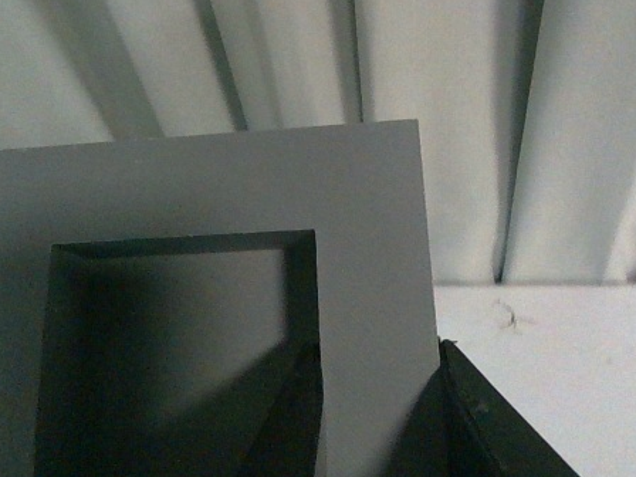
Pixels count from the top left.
is the surface at (338, 77) further away than 50 centimeters from cam
no
Which one is more in the foreground, the surface at (68, 142) or the surface at (371, 261)?
the surface at (371, 261)
Please tell me the depth of the surface at (547, 332) as seen from the camera.
48.1 centimeters
How far is the surface at (338, 77) to the surface at (371, 261)?
31.1 centimeters
How do the surface at (423, 406) and the surface at (257, 124) compare, which is closer to the camera?
the surface at (423, 406)
